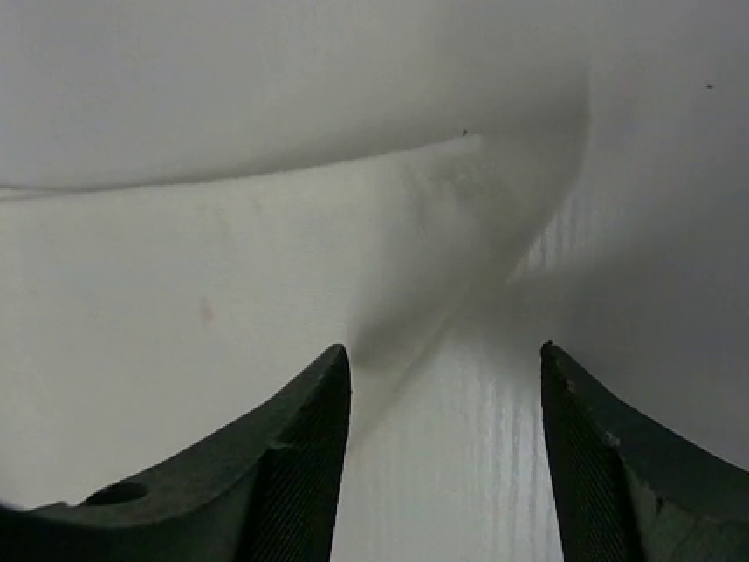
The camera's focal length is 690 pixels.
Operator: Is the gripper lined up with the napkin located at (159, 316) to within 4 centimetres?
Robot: no
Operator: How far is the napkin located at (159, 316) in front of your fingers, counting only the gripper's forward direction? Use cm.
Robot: 4.4
